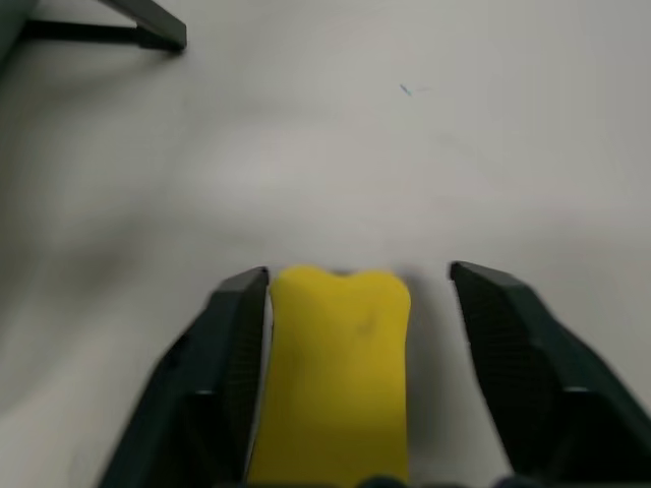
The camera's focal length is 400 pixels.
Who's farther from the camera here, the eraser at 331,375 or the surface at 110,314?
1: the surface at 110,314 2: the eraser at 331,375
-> 1: the surface at 110,314
